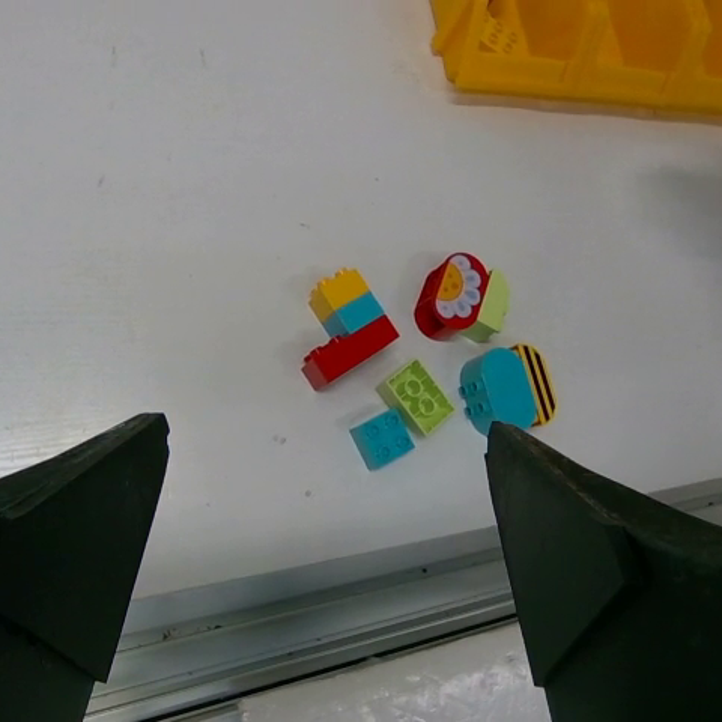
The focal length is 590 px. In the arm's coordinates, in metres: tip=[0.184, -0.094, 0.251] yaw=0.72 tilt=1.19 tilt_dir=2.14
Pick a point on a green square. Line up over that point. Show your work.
Green square: pixel (409, 390)
Where the gripper would land: (206, 495)
Gap right in the picture ≈ 0.135 m
Gap up in the picture ≈ 0.075 m
Picture right, in the arm's axes = (cos(yaw), sin(yaw)) = (cos(0.72), sin(0.72)) = (0.752, 0.659)
Picture up, in the arm's axes = (-sin(yaw), cos(yaw)) = (-0.659, 0.752)
Move = gap right * picture right + gap up * picture up = 0.135 * (0.752, 0.659) + 0.075 * (-0.659, 0.752) = (0.052, 0.145) m
Target = tip + move = (0.184, -0.094) + (0.052, 0.145) = (0.236, 0.051) m
Distance to move = sqrt(0.052^2 + 0.145^2) = 0.154 m
Lined up already (within 0.02 m)? 0.154 >= 0.02, so no
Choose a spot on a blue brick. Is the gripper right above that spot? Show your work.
Blue brick: pixel (382, 439)
Where the gripper would land: (206, 495)
Gap right in the picture ≈ 0.112 m
Gap up in the picture ≈ 0.039 m
Picture right, in the arm's axes = (cos(yaw), sin(yaw)) = (cos(0.72), sin(0.72)) = (0.752, 0.659)
Picture up, in the arm's axes = (-sin(yaw), cos(yaw)) = (-0.659, 0.752)
Move = gap right * picture right + gap up * picture up = 0.112 * (0.752, 0.659) + 0.039 * (-0.659, 0.752) = (0.059, 0.103) m
Target = tip + move = (0.184, -0.094) + (0.059, 0.103) = (0.243, 0.009) m
Distance to move = sqrt(0.059^2 + 0.103^2) = 0.119 m
Lined up (within 0.02 m)? 0.119 >= 0.02, so no
